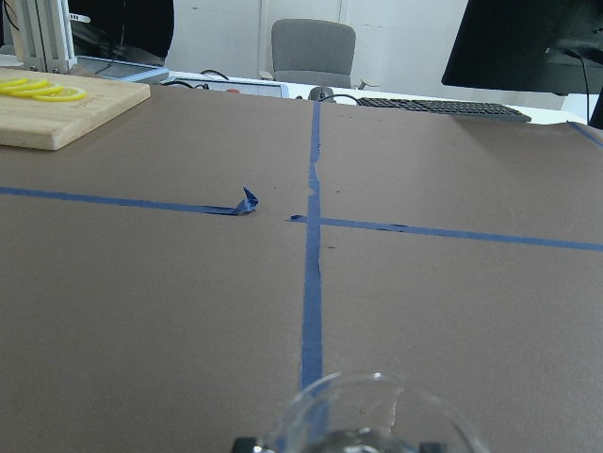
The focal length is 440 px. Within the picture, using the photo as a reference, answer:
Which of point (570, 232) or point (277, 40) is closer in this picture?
point (570, 232)

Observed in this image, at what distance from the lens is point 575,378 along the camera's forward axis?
0.211 m

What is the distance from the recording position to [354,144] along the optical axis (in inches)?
19.91

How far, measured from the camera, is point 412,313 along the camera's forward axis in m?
0.244

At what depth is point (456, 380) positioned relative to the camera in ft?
0.668

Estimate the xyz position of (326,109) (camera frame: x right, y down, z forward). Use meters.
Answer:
(0.035, -0.170, 0.641)

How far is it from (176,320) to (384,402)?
4.26 inches

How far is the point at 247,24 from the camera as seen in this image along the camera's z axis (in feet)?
7.808

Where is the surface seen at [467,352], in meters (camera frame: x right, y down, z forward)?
(0.084, 0.065, 0.221)

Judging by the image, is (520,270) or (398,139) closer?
(520,270)

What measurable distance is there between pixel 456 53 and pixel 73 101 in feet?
1.846

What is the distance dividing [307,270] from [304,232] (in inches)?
1.84

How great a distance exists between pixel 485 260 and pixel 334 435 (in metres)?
0.186

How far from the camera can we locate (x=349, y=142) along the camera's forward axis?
0.514 meters

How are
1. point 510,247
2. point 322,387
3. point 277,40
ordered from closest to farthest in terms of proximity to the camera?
point 322,387 → point 510,247 → point 277,40

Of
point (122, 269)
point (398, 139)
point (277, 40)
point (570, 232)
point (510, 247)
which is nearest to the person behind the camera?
point (122, 269)

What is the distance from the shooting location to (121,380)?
7.28 inches

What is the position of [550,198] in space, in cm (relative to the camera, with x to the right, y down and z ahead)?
(23.9, -2.5, 41.9)

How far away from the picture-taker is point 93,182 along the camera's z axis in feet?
1.155

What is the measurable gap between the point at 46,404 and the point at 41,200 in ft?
0.630

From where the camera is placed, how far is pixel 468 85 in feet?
2.410

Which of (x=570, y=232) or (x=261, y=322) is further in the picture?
(x=570, y=232)

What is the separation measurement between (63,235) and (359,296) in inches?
7.54
